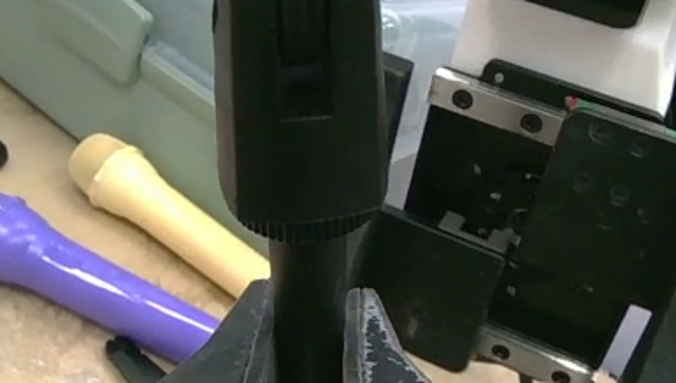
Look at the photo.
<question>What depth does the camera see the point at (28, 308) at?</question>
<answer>438 mm</answer>
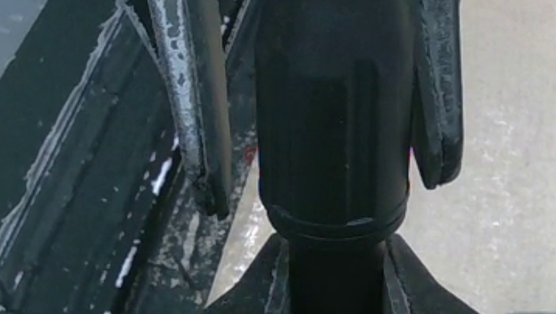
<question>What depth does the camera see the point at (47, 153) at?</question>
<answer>352 mm</answer>
